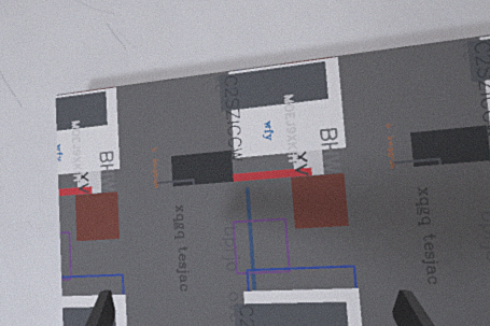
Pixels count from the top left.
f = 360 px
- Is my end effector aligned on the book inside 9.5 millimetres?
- no
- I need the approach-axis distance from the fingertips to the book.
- 51 millimetres
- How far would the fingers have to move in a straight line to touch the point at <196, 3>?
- 162 millimetres
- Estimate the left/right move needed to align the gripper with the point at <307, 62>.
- 28 millimetres right
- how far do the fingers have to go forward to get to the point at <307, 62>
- 88 millimetres
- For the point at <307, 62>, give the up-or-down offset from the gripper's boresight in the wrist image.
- 56 millimetres up
